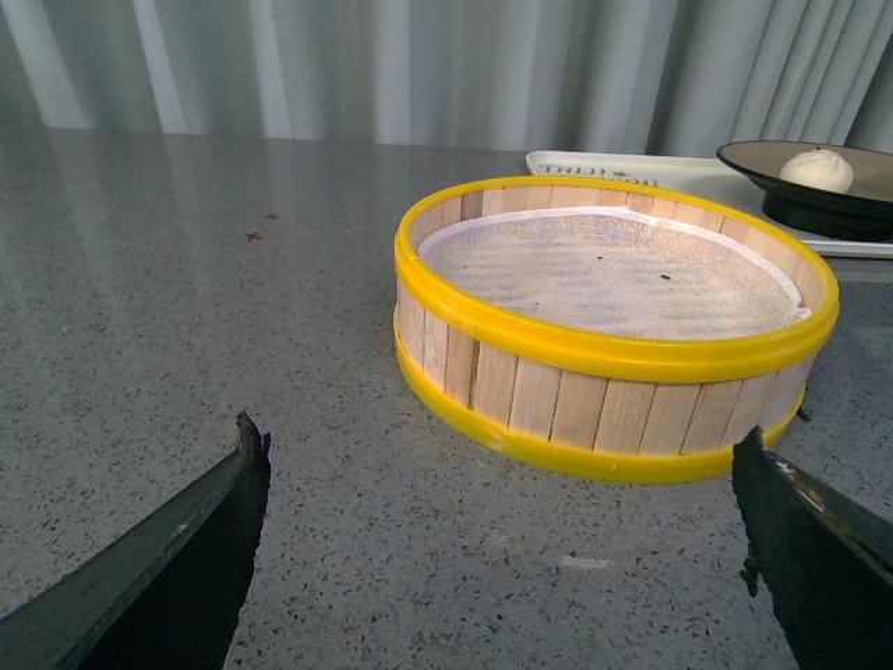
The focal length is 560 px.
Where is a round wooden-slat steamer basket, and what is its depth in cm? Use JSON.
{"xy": [565, 398], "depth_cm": 21.6}
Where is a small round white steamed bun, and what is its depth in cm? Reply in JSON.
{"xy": [819, 168], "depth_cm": 48.1}
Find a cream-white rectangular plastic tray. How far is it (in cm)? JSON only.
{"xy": [702, 177], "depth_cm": 67.1}
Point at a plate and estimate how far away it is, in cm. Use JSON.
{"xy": [857, 215], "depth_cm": 46.6}
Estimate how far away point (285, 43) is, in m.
0.667
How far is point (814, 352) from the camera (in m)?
0.227
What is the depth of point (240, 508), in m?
0.085
